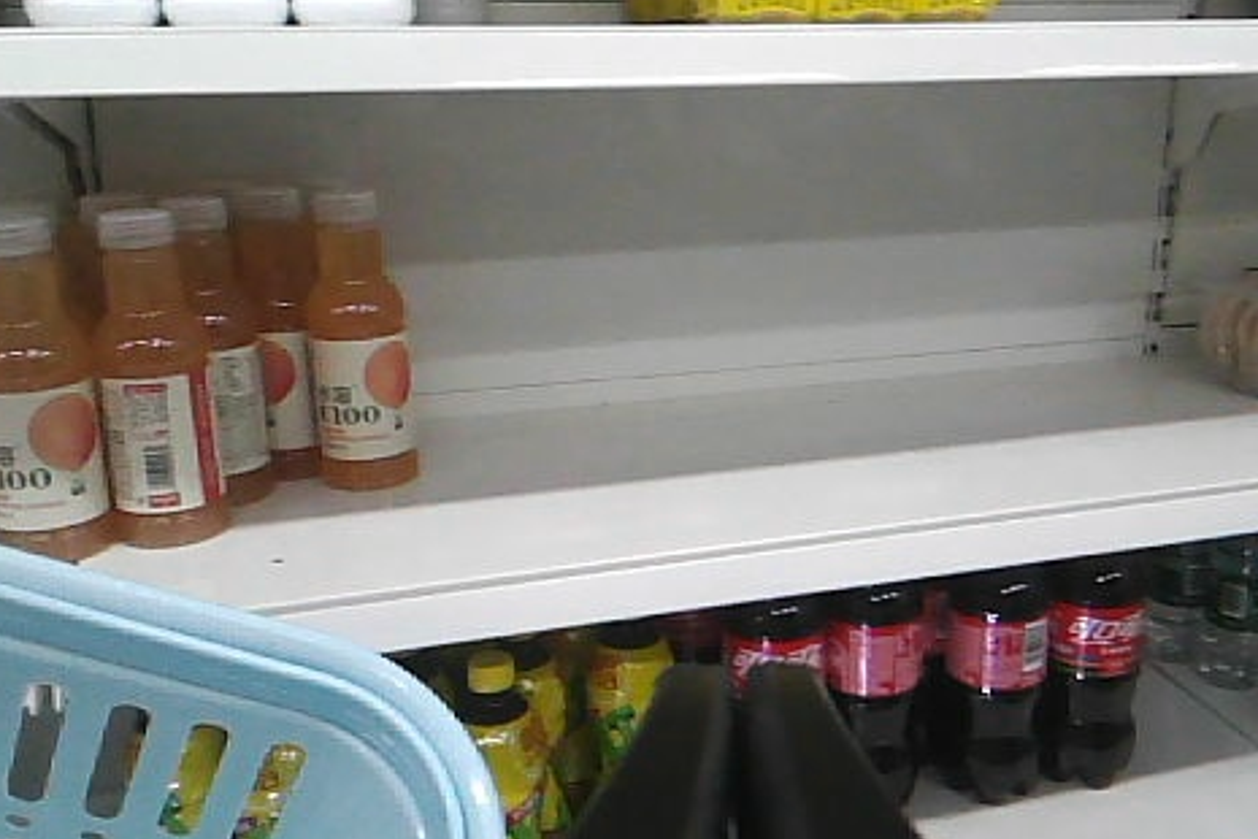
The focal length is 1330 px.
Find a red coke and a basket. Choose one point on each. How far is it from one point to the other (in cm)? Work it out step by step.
Red coke: pixel (1086, 734), depth ≈ 106.0 cm
Basket: pixel (185, 834), depth ≈ 31.2 cm
Offset across the image ≈ 43.1 cm
Depth offset = 106.0 - 31.2 = 74.8 cm
Straight-line distance = sqrt(offset across the image^2 + depth offset^2) = sqrt(43.1^2 + 74.8^2) = 86.3 cm
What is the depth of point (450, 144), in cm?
100.6
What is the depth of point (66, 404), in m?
0.754
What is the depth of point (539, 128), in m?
1.022
